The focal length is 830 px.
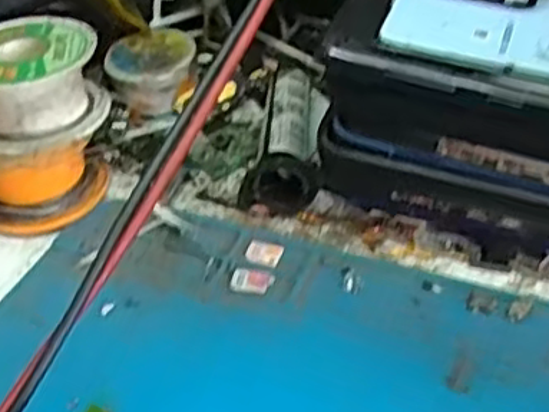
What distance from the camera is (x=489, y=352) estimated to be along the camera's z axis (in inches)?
10.02

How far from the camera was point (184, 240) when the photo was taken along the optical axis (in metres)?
0.30

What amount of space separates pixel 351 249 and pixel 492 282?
0.163ft

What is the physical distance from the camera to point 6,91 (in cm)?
28.6

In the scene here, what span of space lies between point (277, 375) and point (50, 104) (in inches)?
5.03

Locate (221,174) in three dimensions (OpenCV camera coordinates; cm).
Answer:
(-2.1, -1.3, 33.4)

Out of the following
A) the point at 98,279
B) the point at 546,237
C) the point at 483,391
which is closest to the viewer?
the point at 98,279

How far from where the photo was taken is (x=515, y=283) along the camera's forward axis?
0.28m

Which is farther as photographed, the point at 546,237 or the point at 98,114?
the point at 98,114

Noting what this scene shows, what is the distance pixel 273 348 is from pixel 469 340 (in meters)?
0.06

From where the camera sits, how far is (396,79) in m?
0.25

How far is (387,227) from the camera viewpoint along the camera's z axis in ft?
0.99

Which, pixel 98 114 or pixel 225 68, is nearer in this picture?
pixel 225 68

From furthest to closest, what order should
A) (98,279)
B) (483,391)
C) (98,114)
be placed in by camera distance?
(98,114) → (483,391) → (98,279)

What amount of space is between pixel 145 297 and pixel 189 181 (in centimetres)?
6.4

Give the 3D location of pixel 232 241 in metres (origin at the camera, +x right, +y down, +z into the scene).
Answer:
(-0.015, 0.013, 0.300)

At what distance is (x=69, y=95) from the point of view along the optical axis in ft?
1.00

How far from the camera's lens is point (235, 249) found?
0.30m

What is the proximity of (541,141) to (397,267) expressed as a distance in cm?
6.6

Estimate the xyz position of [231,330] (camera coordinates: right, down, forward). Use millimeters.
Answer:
(-14, 41, 269)

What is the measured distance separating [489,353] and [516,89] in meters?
0.08

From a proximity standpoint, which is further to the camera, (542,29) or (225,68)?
(542,29)

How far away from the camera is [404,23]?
10.39 inches
